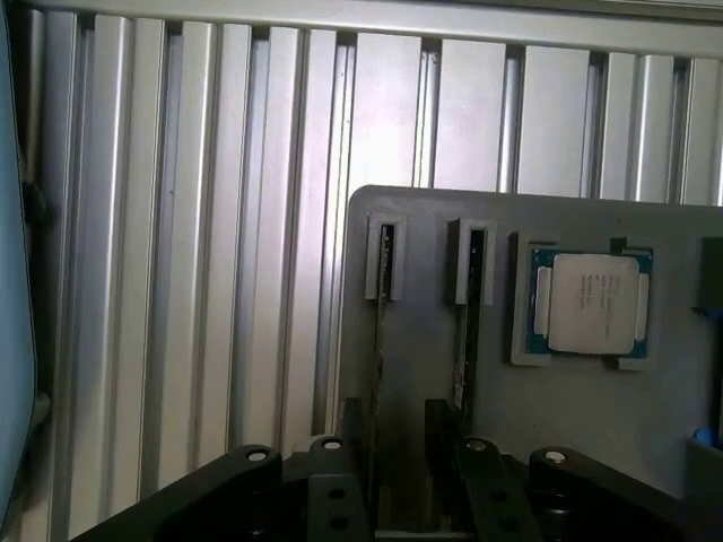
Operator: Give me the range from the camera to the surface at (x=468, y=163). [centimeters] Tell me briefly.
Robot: The camera depth at the surface at (x=468, y=163) is 20.6 centimeters.
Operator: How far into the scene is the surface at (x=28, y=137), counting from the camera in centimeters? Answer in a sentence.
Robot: The surface at (x=28, y=137) lies at roughly 20.2 centimeters from the camera.
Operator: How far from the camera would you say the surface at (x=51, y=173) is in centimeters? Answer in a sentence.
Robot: The range from the camera to the surface at (x=51, y=173) is 20.2 centimeters.
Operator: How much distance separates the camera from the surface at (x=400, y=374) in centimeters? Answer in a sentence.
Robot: The surface at (x=400, y=374) appears at a camera distance of 20.0 centimeters.
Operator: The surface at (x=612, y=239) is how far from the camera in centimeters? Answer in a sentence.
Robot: In camera coordinates, the surface at (x=612, y=239) has a depth of 20.0 centimeters.
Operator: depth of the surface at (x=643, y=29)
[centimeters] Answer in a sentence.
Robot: From where the picture was taken, the surface at (x=643, y=29) is about 20.8 centimeters away.
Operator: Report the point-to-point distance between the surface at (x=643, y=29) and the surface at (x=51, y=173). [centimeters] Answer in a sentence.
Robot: Going straight from the surface at (x=643, y=29) to the surface at (x=51, y=173) covers 28.5 centimeters.
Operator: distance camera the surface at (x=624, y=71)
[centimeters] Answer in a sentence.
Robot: Relative to the camera, the surface at (x=624, y=71) sits at a depth of 20.8 centimeters.
